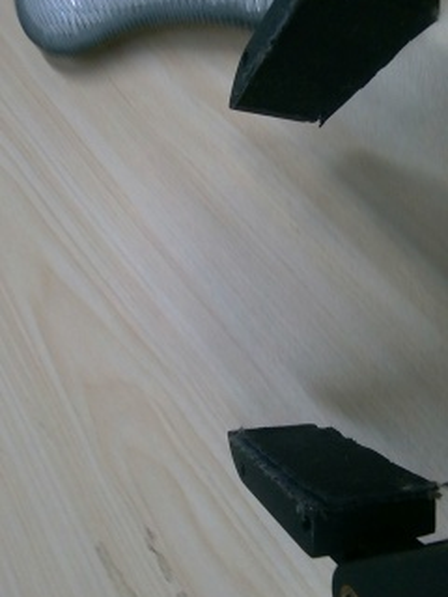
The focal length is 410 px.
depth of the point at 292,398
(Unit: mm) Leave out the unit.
120
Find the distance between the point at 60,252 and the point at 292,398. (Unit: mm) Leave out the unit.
113
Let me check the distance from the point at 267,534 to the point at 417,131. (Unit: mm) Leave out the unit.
123
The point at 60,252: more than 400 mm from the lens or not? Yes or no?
No
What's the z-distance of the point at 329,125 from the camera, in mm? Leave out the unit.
117
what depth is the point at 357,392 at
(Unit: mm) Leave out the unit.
111
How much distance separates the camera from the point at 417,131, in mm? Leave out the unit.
106
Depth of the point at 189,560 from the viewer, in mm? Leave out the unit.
135
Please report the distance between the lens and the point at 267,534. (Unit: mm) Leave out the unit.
122
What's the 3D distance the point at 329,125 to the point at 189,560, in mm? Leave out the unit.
146
